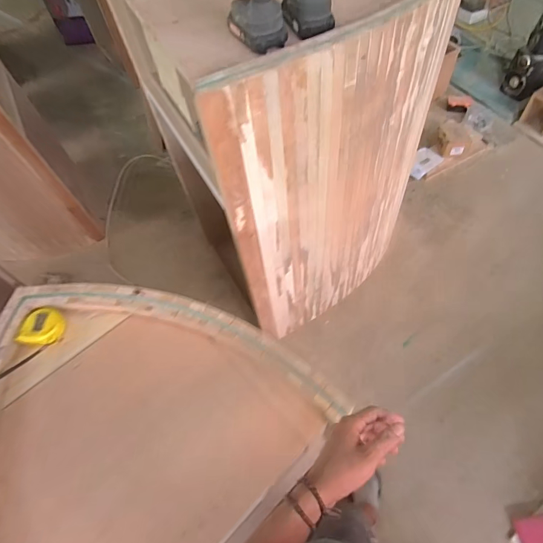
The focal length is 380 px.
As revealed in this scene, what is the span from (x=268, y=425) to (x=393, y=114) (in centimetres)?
80.3

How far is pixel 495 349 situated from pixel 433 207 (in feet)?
3.111

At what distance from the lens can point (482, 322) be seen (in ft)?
5.927

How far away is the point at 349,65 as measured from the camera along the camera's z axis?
72.0 cm

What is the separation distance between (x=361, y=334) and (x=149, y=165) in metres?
1.649

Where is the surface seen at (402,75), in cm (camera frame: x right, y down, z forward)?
(31.6, -47.0, 86.2)

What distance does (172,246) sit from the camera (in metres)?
2.382

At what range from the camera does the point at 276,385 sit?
69.5 cm

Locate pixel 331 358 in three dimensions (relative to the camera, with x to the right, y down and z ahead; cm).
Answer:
(27.0, 37.7, 164.1)

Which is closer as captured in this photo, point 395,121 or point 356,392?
point 395,121

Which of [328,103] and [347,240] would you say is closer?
[328,103]

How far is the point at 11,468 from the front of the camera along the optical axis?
2.356 ft

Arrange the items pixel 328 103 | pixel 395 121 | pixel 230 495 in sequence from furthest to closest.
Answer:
pixel 395 121 > pixel 328 103 > pixel 230 495

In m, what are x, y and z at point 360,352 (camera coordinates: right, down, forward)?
(0.401, 0.361, 1.659)

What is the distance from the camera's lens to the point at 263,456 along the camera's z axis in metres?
0.657

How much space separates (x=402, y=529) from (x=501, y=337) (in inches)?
38.65

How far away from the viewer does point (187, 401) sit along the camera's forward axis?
2.400 feet

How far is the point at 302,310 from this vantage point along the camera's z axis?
5.255 ft

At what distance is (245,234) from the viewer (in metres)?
0.982

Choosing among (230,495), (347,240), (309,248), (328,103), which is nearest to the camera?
(230,495)

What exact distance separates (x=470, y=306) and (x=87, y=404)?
1.758 meters

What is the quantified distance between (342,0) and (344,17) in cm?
8.4

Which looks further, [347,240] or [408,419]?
[408,419]
